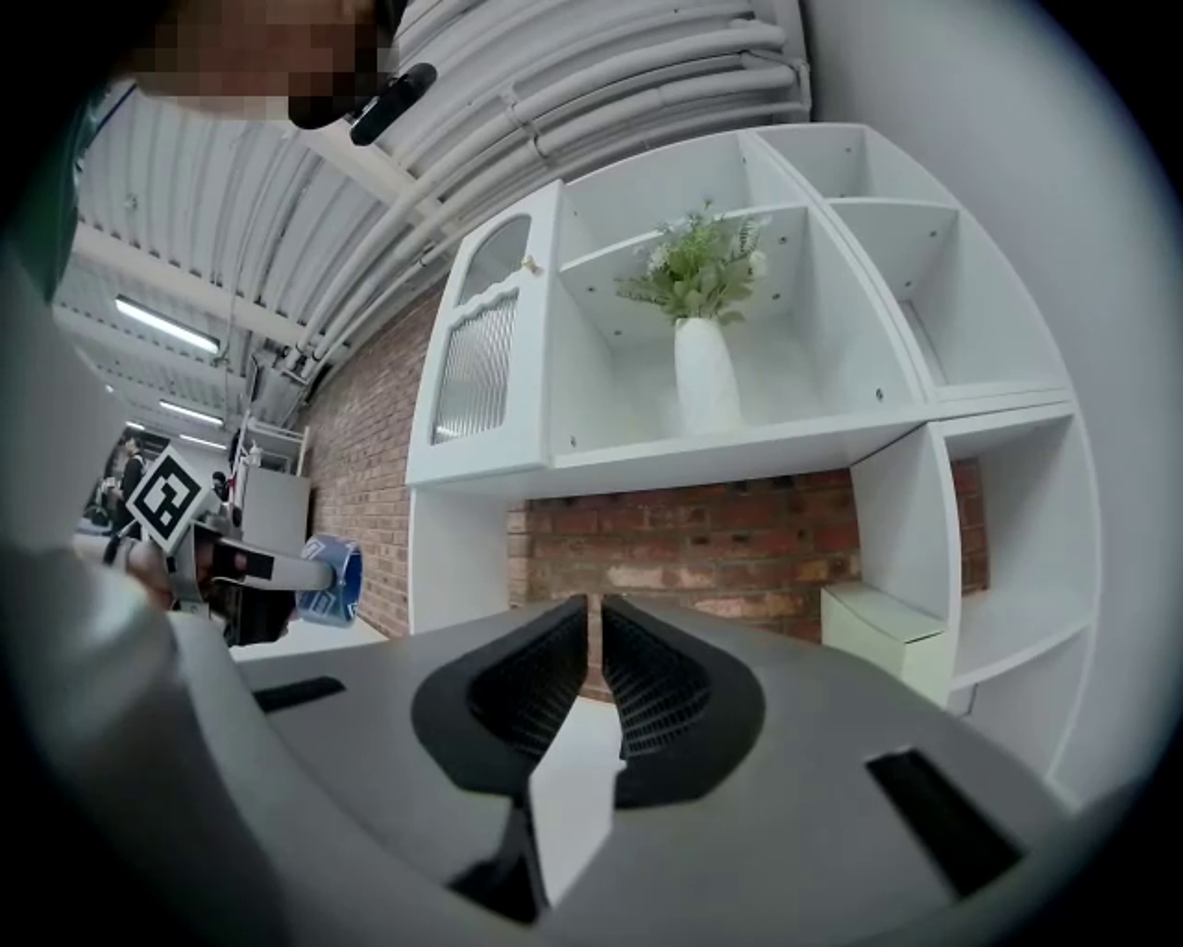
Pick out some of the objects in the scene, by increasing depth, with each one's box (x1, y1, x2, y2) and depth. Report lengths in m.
1. green plant: [617, 213, 767, 324], 0.300 m
2. white vase: [675, 318, 743, 435], 0.318 m

